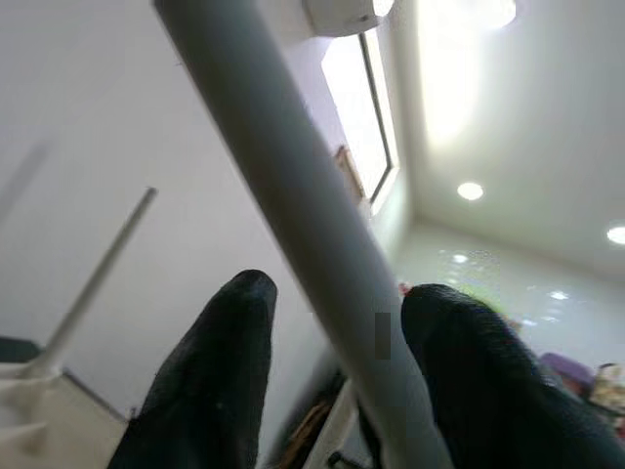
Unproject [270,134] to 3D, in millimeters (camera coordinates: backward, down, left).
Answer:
(-88, -22, 11)

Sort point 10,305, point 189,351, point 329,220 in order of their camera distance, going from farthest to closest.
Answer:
point 10,305 → point 329,220 → point 189,351

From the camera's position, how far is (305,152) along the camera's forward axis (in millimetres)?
90

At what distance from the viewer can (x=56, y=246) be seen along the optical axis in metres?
0.80

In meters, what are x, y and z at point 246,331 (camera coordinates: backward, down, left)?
(-0.078, 0.019, 0.014)

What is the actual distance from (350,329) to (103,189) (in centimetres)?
88.3

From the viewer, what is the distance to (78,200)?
80.6 centimetres

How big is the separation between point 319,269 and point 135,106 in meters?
0.89

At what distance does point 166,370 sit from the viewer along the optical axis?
6.8cm

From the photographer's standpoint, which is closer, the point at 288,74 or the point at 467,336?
the point at 467,336

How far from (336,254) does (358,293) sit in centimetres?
1.1

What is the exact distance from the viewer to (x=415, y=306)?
3.47 inches

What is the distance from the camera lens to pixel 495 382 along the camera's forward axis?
0.06 meters

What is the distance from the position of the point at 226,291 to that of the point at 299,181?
0.03m

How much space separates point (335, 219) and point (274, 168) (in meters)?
0.02

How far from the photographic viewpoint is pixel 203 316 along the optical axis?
0.08 m

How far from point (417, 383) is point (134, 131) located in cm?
90.5

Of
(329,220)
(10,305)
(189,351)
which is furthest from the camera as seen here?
(10,305)

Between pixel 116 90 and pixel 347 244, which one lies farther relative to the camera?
pixel 116 90

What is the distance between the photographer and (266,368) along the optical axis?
8.5cm

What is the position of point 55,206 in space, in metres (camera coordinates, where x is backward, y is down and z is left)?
(-0.779, -0.059, 0.522)

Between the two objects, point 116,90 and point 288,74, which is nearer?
point 288,74

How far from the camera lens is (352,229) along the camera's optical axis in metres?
0.10
